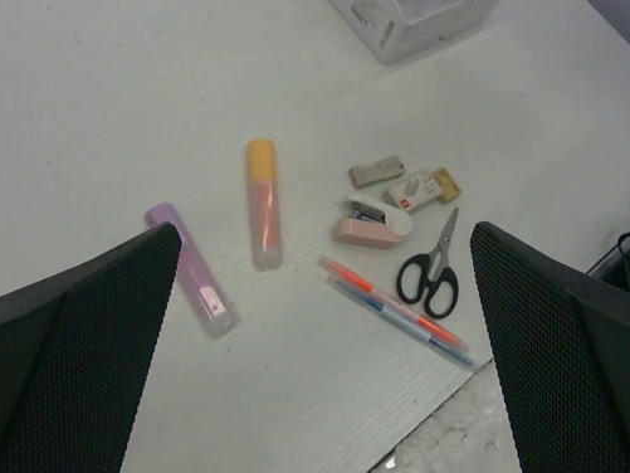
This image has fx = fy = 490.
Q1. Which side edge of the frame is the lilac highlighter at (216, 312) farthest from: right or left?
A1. Right.

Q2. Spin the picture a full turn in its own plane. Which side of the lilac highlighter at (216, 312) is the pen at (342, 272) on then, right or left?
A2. Right.

